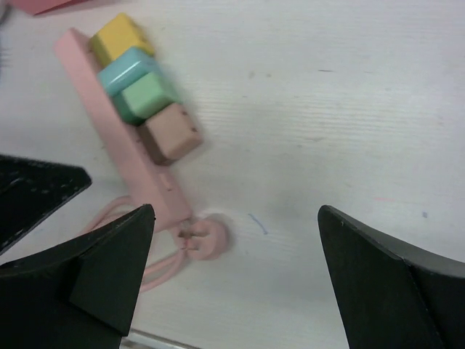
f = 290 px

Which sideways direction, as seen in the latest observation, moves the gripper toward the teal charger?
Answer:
left
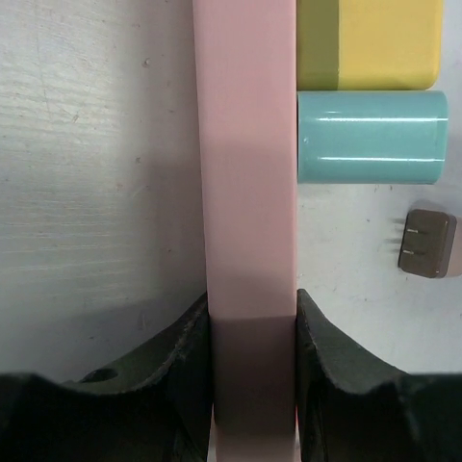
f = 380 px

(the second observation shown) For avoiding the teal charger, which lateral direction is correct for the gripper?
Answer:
left
